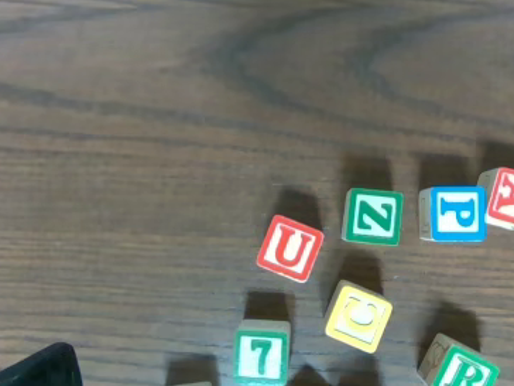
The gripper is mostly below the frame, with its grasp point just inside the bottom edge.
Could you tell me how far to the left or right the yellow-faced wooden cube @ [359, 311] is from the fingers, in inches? 1.4 inches to the right.
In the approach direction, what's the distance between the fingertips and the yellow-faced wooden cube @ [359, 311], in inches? Approximately 5.2 inches.
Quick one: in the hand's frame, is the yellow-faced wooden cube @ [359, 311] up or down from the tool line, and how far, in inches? 3.6 inches down.
